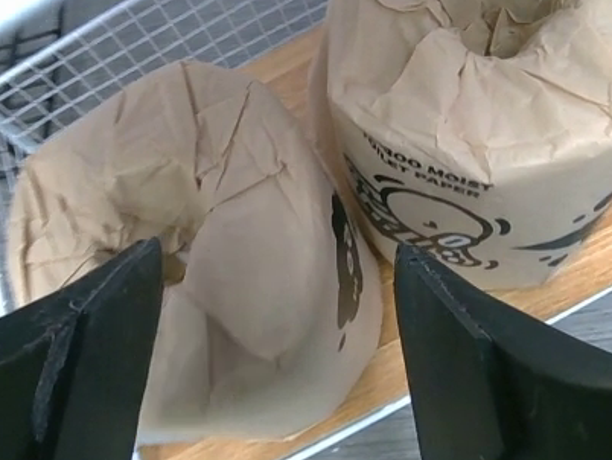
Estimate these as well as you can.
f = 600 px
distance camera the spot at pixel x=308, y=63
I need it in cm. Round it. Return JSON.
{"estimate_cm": 31}
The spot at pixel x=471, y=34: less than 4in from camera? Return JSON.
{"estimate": false}
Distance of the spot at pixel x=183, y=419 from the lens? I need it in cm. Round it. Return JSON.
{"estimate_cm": 15}
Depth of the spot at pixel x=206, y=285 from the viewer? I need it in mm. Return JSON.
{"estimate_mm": 153}
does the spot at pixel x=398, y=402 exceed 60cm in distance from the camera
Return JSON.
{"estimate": false}
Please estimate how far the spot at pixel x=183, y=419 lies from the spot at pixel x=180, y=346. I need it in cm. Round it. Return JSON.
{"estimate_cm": 2}
